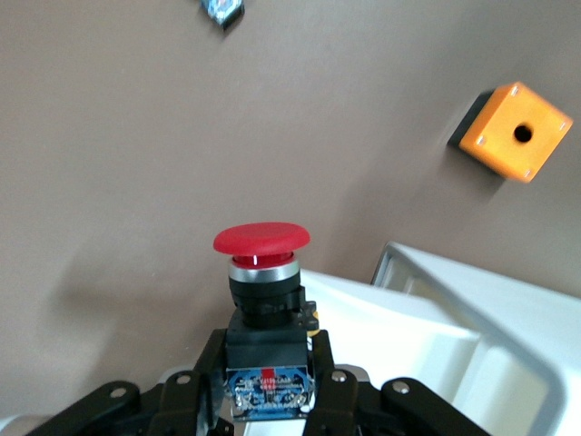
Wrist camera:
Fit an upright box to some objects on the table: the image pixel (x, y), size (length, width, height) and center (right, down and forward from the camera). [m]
orange box with hole: [510, 129]; [0.083, 0.080, 0.063]; [0.239, -0.093, 0.393] m

